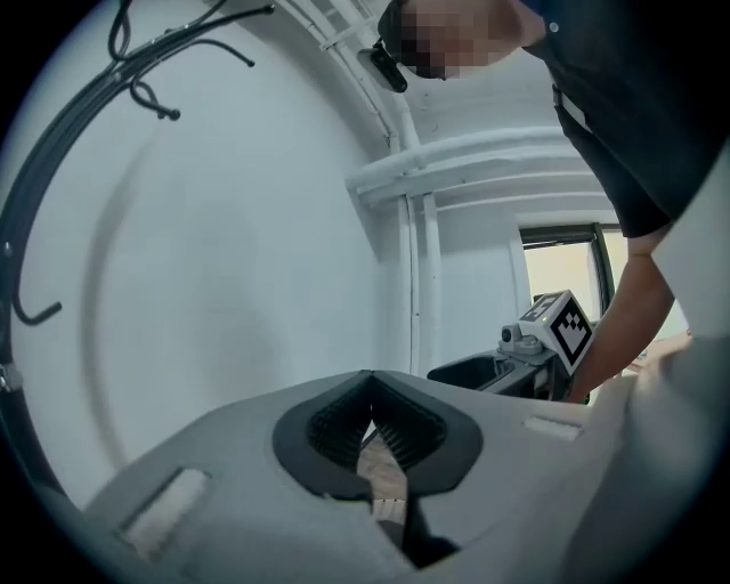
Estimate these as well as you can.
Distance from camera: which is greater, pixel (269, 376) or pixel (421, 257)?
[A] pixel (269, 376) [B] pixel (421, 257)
[B]
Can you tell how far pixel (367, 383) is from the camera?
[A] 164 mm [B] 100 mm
[B]
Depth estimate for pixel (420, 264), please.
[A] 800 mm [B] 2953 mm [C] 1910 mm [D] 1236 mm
[D]
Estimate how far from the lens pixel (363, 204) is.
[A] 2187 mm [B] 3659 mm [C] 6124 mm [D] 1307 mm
[D]
